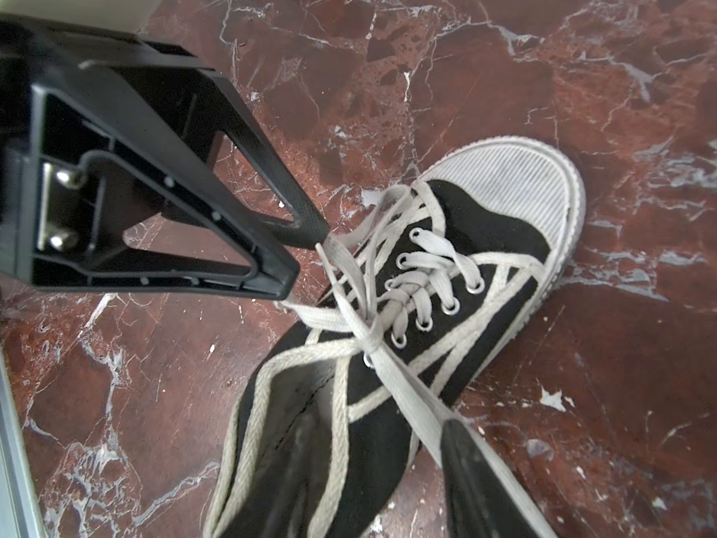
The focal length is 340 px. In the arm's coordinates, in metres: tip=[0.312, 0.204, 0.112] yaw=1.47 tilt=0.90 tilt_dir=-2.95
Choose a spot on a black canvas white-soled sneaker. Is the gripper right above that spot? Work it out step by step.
Black canvas white-soled sneaker: pixel (466, 241)
Going straight down, the gripper lands at: (405, 421)
Error right in the picture ≈ 0.028 m
Error up in the picture ≈ 0.076 m
Picture right, in the arm's axes = (cos(yaw), sin(yaw)) = (cos(1.47), sin(1.47)) = (0.101, 0.995)
Picture up, in the arm's axes = (-sin(yaw), cos(yaw)) = (-0.995, 0.101)
Move = error right · picture right + error up · picture up = 0.028 · (0.101, 0.995) + 0.076 · (-0.995, 0.101) = (-0.073, 0.036) m
Target = tip + move = (0.312, 0.204) + (-0.073, 0.036) = (0.239, 0.240) m
Distance to move = √((-0.073)² + 0.036²) = 0.081 m
Lined up (within 0.02 m)? 0.081 ≥ 0.02, so no
